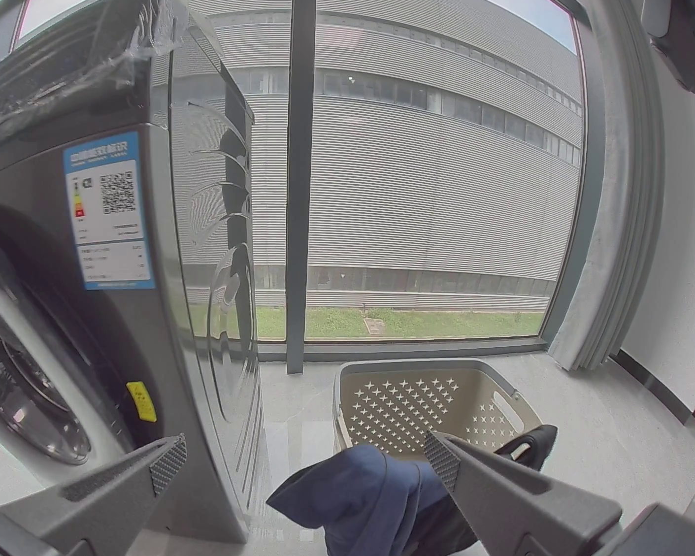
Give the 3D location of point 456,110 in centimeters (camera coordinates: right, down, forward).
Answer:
(44.3, -65.8, 90.4)

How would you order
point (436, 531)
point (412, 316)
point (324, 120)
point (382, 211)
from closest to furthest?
point (436, 531) → point (324, 120) → point (382, 211) → point (412, 316)

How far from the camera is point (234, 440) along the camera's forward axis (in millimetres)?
322

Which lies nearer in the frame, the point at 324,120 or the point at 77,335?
the point at 77,335

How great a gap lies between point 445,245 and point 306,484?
101.5 cm

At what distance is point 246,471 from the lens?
0.38 m

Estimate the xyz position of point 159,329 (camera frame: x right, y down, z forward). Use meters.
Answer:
(-0.143, 0.037, 0.161)

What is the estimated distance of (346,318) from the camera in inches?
43.09

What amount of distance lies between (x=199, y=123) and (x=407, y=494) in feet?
1.53

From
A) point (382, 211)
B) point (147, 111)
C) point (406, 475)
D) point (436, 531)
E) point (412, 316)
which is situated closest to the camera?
point (147, 111)

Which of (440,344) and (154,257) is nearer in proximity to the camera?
(154,257)

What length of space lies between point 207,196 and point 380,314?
3.167ft

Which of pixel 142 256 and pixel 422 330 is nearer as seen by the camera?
pixel 142 256

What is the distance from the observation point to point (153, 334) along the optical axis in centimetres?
16.1

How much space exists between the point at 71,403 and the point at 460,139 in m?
1.26

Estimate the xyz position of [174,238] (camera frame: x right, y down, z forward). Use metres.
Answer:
(-0.127, -0.033, 0.165)

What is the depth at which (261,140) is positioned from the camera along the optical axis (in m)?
0.77

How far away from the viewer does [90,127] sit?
104 millimetres

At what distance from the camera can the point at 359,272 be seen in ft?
3.41

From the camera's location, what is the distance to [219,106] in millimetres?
249

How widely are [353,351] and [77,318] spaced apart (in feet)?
3.30

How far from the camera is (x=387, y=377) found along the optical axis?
52.3cm

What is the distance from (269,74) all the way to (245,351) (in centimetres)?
85.8
